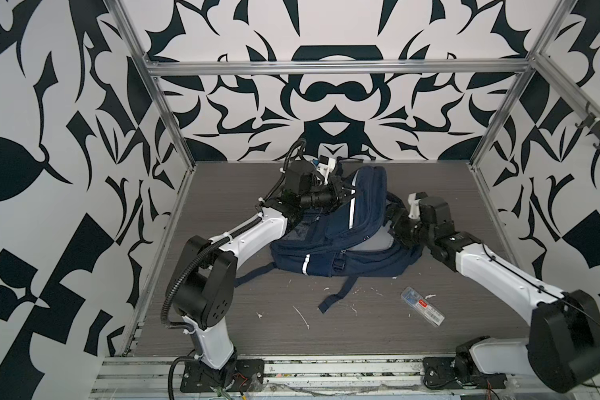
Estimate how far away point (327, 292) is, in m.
0.898
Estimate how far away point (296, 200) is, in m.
0.702
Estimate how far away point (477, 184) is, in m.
1.213
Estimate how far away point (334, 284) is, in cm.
90.7
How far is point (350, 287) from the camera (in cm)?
89.8
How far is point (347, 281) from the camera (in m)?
0.904
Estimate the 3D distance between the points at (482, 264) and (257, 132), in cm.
90.6
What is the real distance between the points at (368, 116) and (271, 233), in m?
0.694
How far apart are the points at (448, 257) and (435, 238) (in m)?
0.053
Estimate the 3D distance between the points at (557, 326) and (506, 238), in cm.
72.6
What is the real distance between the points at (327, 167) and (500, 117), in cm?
74.0
